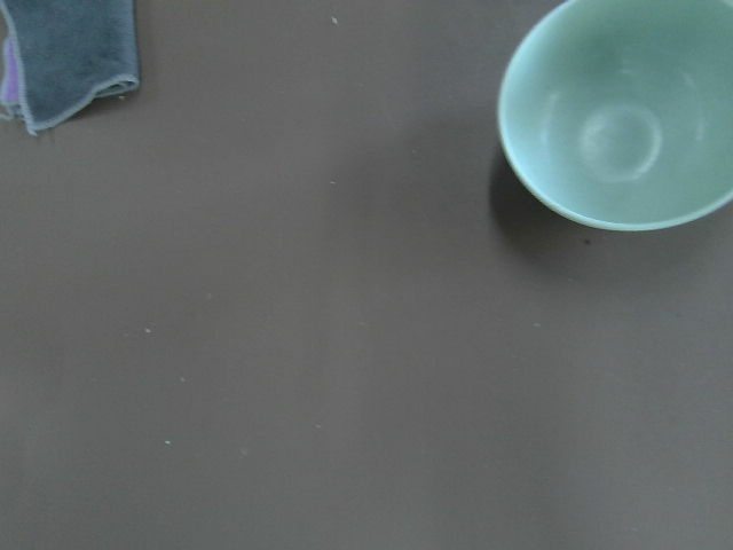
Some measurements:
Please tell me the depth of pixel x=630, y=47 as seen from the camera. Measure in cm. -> 30.2 centimeters.
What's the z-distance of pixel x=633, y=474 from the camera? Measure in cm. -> 29.9 centimeters.
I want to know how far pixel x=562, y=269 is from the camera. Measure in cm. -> 32.0 centimeters.
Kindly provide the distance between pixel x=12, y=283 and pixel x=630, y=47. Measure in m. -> 0.474 meters.
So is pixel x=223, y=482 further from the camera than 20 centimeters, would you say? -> Yes.
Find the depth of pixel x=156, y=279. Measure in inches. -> 15.4 inches.
